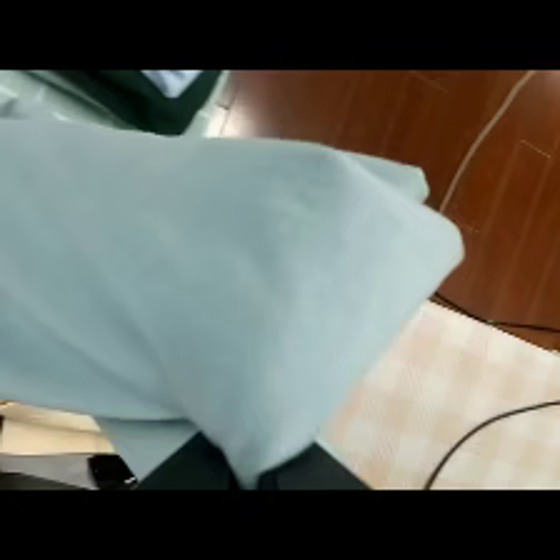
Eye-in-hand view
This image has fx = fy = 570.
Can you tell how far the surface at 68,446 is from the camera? 0.461 m
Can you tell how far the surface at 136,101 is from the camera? 0.466 m
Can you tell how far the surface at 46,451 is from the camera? 0.455 m
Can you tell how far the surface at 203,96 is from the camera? 0.490 m
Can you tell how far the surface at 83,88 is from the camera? 0.449 m
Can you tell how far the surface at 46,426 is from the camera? 0.451 m
